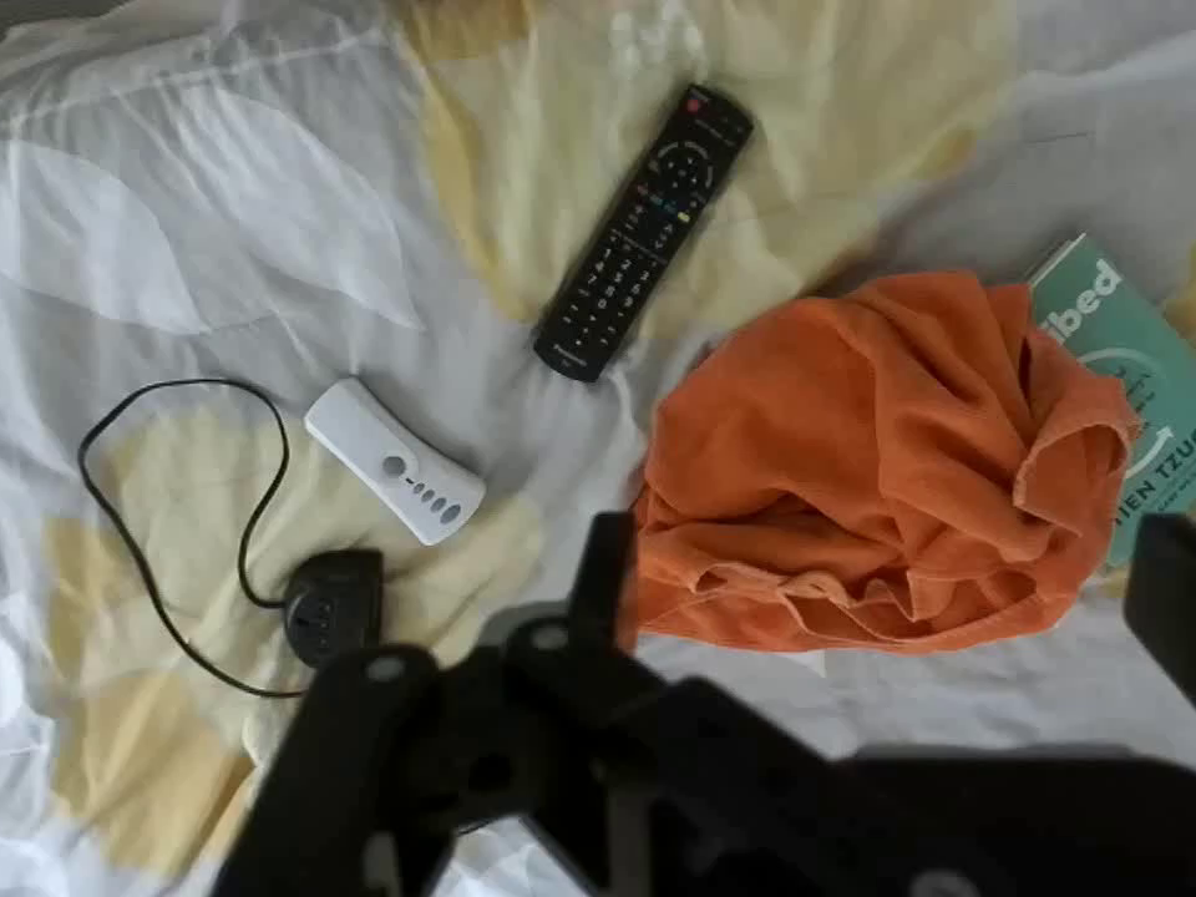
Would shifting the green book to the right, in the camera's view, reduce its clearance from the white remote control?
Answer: no
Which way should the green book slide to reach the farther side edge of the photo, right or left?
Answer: left
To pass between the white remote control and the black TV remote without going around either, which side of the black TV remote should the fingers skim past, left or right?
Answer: left
